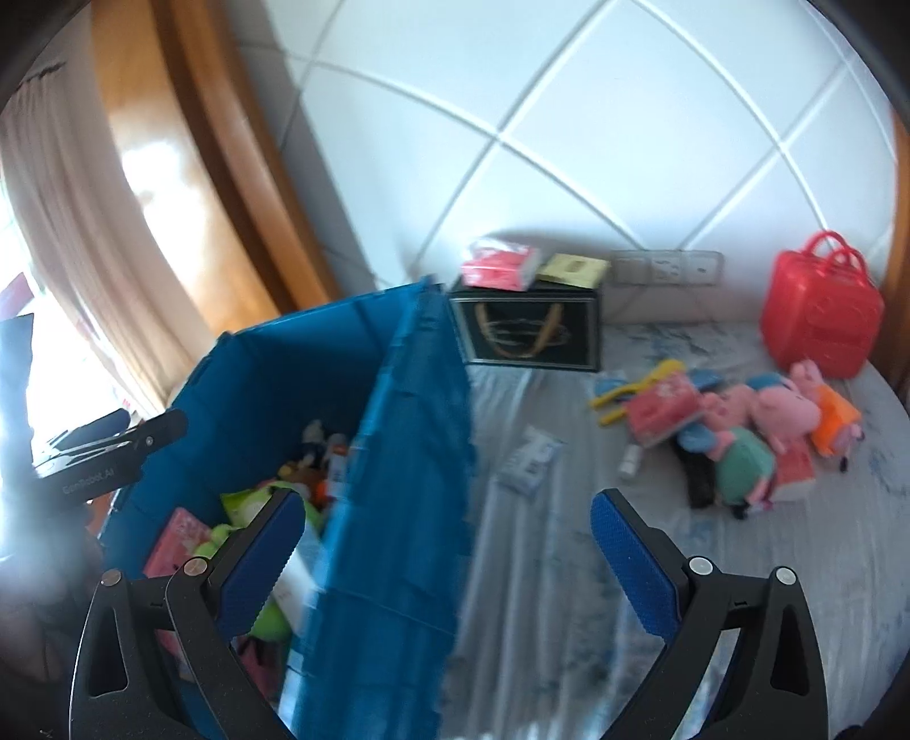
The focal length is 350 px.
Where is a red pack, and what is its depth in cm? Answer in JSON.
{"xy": [501, 268], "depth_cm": 56.1}
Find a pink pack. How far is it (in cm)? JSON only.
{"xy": [660, 410], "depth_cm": 44.6}
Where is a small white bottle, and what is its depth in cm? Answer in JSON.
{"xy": [630, 460], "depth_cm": 47.7}
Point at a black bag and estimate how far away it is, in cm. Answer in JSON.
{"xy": [526, 331], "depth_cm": 63.5}
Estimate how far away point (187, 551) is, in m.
0.329
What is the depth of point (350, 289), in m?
0.846
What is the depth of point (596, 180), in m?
0.531
